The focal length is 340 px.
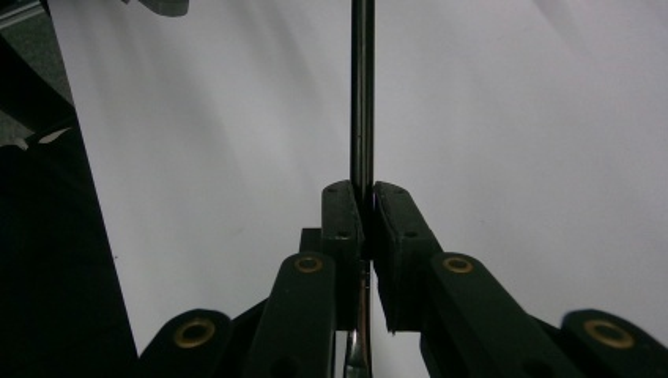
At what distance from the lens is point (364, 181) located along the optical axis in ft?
0.298

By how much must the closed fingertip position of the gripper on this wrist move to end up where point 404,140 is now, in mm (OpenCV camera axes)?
(32, -34, 88)

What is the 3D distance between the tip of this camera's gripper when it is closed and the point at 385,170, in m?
0.088

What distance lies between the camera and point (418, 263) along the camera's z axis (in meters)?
0.074

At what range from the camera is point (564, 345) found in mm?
56

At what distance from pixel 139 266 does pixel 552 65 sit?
26.9cm

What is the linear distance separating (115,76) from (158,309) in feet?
0.498

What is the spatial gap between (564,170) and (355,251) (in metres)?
0.171

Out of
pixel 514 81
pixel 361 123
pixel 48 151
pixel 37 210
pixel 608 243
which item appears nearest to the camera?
pixel 361 123

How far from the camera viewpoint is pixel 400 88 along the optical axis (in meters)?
0.209

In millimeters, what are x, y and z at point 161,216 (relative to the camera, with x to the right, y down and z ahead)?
(-99, 16, 197)

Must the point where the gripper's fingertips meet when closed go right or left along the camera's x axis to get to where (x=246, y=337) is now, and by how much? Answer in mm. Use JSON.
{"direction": "left", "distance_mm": 24}

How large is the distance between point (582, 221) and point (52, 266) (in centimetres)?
32.8

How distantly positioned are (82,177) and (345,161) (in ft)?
0.723

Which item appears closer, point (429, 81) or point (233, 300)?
point (233, 300)

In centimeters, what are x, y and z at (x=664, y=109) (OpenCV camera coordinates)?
(18.9, -4.5, 19.5)

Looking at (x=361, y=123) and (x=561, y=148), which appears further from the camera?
(x=561, y=148)

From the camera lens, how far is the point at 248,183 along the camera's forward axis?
0.653 ft

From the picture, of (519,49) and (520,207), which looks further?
(519,49)

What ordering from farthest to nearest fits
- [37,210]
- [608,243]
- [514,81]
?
1. [37,210]
2. [514,81]
3. [608,243]

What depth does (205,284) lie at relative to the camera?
0.609ft

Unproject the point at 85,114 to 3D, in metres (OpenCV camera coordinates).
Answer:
(-0.157, -0.047, 0.216)

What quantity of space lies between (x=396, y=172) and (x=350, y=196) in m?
0.113

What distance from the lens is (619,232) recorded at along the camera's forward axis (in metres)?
0.180

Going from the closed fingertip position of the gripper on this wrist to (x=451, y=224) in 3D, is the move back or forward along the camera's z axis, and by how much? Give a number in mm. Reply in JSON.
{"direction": "forward", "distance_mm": 74}

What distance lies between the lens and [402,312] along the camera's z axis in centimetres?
7.6

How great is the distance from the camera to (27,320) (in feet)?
0.699
